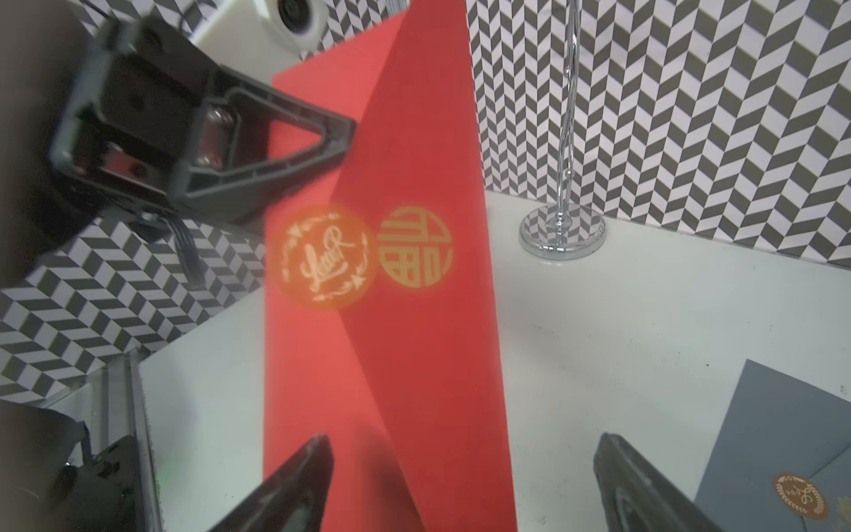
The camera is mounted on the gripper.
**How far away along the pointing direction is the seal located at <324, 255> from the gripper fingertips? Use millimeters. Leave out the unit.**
41

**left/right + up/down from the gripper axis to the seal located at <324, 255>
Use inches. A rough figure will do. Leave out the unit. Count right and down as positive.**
-2, -2

